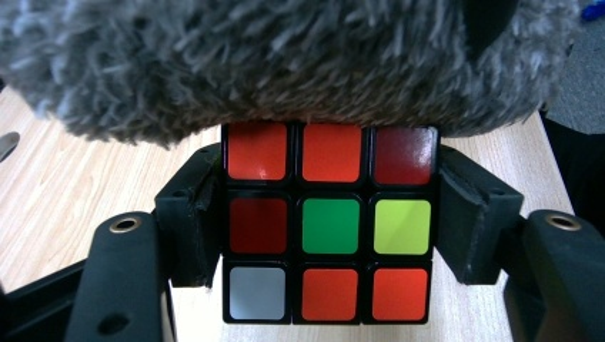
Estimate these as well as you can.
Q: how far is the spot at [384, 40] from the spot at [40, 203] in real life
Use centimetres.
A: 34.6
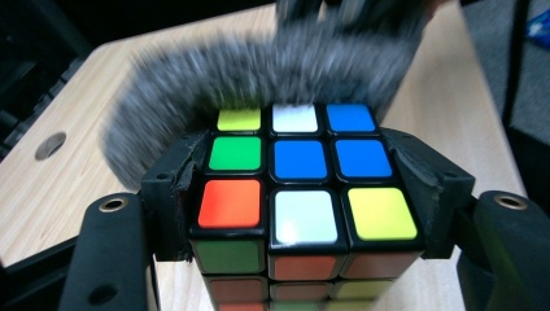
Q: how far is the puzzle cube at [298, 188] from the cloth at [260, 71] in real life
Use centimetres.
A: 5.1
